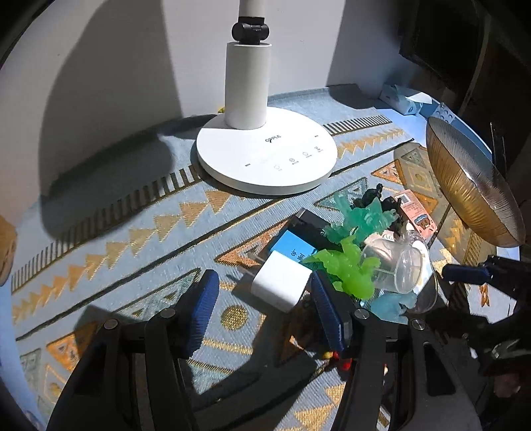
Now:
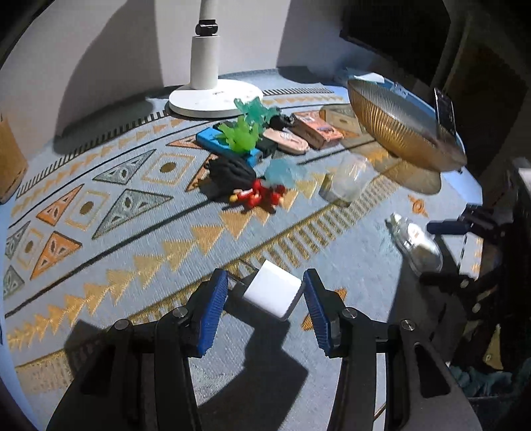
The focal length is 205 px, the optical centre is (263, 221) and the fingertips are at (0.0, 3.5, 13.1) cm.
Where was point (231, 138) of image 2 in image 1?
[337, 277]
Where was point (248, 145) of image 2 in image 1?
[363, 293]
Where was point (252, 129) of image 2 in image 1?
[364, 257]
